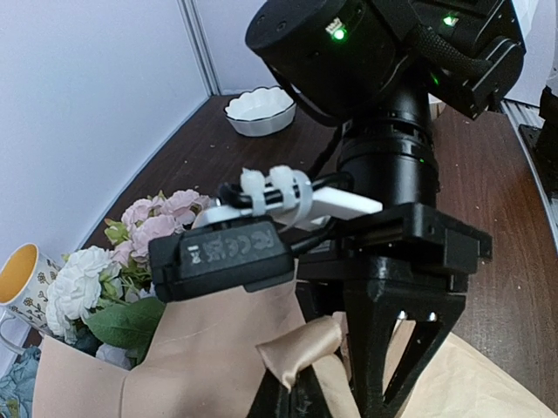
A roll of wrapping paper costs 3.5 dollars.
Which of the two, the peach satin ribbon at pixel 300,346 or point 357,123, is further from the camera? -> point 357,123
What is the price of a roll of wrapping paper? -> A roll of wrapping paper costs 3.5 dollars.
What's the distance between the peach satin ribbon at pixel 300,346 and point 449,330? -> 8.6 cm
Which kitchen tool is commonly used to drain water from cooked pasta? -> A colander is commonly used to drain cooked pasta.
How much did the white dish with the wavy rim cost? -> The photo can't tell us what the dish cost.
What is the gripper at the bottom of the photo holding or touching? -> It appears to be holding a piece of shiny, peach-beige ribbon.
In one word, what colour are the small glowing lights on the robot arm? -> Green
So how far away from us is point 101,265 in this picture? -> 22.4 cm
